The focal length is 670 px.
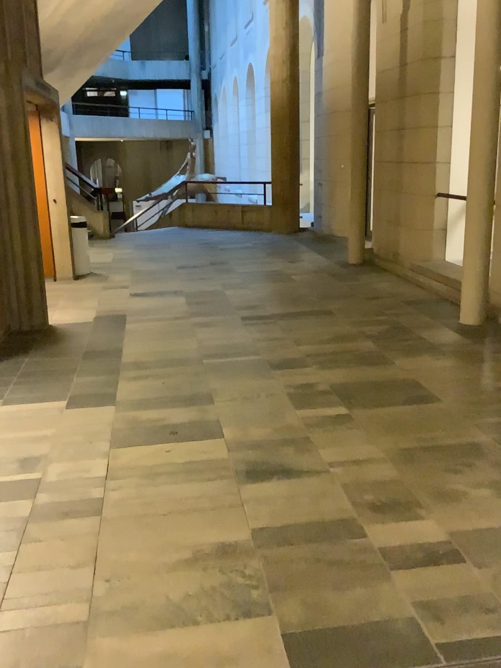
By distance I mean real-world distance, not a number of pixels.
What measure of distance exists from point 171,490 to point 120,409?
3.63 feet

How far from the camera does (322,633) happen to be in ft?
7.02

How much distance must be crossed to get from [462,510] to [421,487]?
23cm

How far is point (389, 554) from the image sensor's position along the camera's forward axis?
2538 millimetres

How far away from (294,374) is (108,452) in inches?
61.7

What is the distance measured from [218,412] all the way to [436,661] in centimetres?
214

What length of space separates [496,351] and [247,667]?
3520mm

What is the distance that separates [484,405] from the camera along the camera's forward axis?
3947 mm

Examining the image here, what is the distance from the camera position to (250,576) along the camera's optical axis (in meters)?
2.43

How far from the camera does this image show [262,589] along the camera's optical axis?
236cm

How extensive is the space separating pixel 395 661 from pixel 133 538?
3.67 feet

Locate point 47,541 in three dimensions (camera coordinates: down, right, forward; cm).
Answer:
(81, -79, 266)

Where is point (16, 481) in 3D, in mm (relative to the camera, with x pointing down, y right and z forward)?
(688, -1090, 3158)

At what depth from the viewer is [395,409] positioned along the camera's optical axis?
12.9ft

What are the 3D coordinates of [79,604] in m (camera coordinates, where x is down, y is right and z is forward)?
(0.91, -0.57, 2.30)

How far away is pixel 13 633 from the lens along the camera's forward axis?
2166mm

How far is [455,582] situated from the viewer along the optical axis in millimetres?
2365

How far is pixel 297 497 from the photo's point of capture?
2967mm
